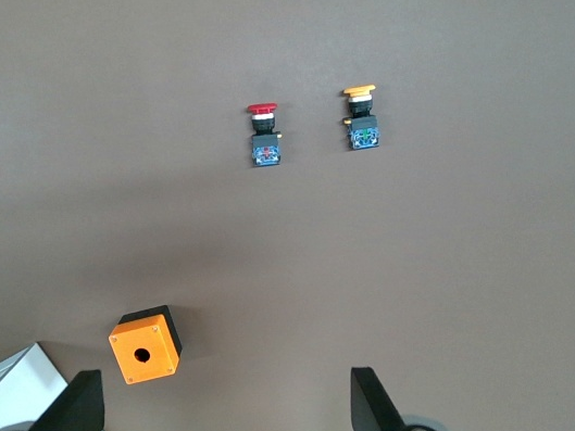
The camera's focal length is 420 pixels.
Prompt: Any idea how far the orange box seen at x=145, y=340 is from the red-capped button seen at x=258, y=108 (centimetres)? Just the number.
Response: 34.1

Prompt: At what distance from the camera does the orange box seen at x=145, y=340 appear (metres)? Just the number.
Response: 0.566

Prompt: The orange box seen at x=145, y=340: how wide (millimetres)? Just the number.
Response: 86

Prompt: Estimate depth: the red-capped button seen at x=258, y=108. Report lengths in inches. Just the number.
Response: 20.6

